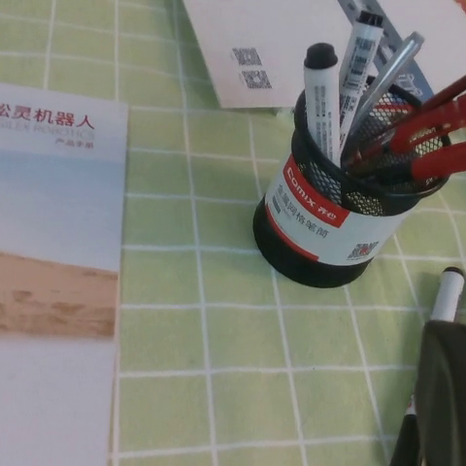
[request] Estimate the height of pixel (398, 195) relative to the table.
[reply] About 9.4 centimetres
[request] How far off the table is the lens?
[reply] About 29.2 centimetres
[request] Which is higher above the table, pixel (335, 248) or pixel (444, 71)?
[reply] Pixel (335, 248)
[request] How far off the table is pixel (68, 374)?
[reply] About 0.0 centimetres
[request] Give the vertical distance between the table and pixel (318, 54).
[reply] About 13.6 centimetres
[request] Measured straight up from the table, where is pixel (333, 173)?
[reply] About 9.5 centimetres
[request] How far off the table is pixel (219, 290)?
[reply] About 0.0 centimetres
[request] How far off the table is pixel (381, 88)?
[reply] About 9.9 centimetres
